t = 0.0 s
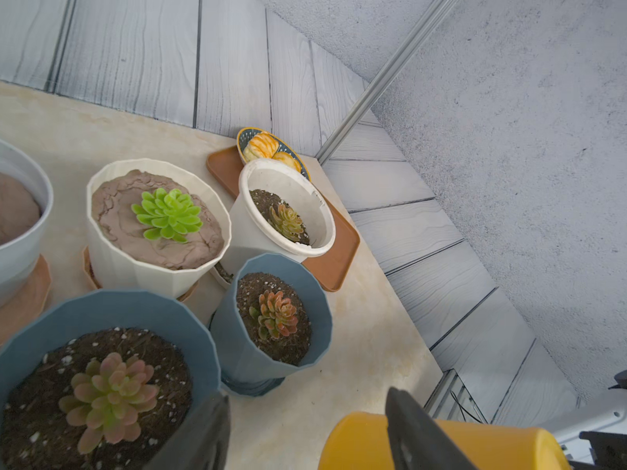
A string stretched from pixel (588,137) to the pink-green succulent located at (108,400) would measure 0.83 m.
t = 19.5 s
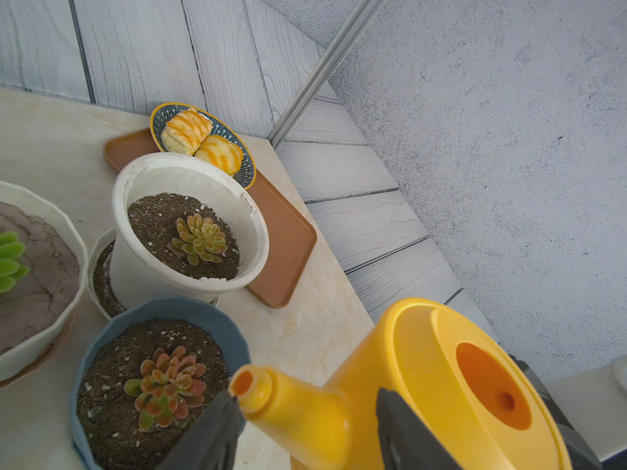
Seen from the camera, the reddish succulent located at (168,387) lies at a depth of 0.21 m.
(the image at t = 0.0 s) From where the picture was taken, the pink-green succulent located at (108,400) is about 0.19 m away.
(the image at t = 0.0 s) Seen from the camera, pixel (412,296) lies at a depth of 0.77 m.
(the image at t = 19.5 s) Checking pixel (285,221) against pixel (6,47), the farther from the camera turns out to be pixel (285,221).
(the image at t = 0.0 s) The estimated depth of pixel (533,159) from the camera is 0.60 m.
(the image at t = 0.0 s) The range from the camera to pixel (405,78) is 0.76 m.
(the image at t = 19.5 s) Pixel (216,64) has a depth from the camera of 0.52 m.
